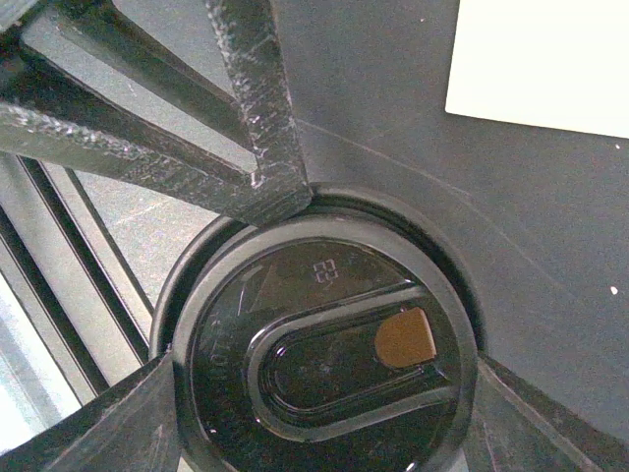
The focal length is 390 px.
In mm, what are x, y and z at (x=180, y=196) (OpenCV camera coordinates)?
(-27, -9, 81)

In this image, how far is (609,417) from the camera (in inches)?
8.39

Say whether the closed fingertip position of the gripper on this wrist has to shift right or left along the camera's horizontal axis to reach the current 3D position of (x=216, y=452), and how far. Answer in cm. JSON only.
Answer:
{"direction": "left", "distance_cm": 2.4}

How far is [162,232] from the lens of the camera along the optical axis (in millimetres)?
206

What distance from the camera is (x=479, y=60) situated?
0.208 metres

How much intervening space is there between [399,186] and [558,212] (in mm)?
91

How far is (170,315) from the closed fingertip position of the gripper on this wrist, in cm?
4.1

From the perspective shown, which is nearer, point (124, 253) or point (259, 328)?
point (259, 328)

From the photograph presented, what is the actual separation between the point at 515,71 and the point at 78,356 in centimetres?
28.3

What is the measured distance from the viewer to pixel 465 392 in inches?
3.48

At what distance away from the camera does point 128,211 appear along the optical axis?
205mm

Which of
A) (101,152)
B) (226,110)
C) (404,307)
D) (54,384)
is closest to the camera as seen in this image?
(101,152)

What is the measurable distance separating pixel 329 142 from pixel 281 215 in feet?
0.406

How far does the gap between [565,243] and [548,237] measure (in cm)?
1.0

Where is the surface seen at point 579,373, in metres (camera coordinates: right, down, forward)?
(0.150, 0.076, 0.212)

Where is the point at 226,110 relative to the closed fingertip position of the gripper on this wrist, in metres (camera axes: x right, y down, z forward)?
(-0.028, -0.072, 0.022)

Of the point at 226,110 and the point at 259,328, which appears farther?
the point at 226,110

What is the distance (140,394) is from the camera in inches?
3.03

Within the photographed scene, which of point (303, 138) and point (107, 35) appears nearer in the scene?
point (107, 35)

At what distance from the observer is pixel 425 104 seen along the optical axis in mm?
209

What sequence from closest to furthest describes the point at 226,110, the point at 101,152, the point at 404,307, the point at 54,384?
the point at 101,152, the point at 404,307, the point at 226,110, the point at 54,384

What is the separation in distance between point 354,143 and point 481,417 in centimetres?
15.3

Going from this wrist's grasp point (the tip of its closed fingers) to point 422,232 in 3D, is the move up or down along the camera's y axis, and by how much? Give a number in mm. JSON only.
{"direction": "up", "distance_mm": 34}

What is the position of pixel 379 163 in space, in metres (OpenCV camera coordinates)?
(0.038, -0.040, 0.209)

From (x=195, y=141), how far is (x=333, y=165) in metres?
0.075

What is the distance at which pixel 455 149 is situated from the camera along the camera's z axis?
21.0 cm

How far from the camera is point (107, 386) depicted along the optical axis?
0.672ft
